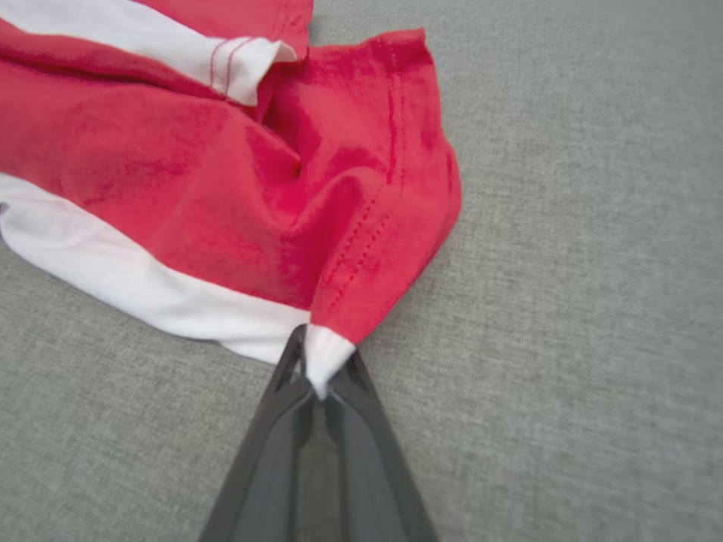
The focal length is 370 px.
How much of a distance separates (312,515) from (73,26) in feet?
0.585

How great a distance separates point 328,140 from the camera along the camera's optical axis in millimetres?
118

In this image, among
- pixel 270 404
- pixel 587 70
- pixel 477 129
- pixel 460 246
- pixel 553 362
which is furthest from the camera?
pixel 587 70

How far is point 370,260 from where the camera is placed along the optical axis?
0.095 metres

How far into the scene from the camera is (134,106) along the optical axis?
0.117 m

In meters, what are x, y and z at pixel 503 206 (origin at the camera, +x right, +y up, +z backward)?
(0.043, 0.019, -0.121)

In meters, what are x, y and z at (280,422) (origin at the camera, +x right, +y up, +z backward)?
(-0.015, -0.028, -0.066)

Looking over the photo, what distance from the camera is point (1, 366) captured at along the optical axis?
0.098m

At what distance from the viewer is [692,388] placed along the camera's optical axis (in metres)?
0.087

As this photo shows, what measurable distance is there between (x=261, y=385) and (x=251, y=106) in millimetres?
88

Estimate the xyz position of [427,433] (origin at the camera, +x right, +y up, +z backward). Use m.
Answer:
(0.014, -0.036, -0.082)

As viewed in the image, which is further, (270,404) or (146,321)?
(146,321)

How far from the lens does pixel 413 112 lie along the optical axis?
137 mm

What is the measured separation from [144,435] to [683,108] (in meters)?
0.210

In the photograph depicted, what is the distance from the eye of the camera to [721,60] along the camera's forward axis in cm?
17.6

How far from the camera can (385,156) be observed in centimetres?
12.4

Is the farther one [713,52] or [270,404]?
[713,52]

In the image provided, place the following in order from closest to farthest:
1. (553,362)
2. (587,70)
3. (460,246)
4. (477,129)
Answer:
(553,362), (460,246), (477,129), (587,70)

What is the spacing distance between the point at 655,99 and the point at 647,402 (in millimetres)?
126

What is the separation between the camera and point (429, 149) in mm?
127

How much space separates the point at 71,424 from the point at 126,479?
24mm

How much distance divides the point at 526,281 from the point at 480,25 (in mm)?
172

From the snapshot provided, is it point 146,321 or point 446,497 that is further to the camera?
point 146,321
